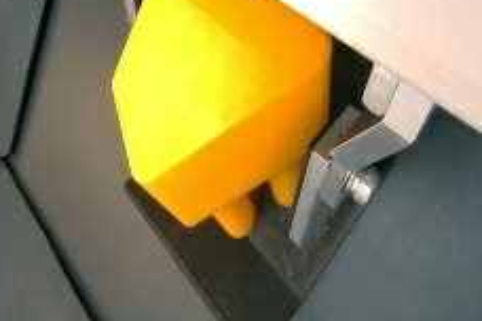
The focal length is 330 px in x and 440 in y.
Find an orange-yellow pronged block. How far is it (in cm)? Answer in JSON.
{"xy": [220, 87], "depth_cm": 9.5}
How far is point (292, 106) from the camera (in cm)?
9.5
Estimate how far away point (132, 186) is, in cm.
21.9
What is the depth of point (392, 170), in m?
0.168
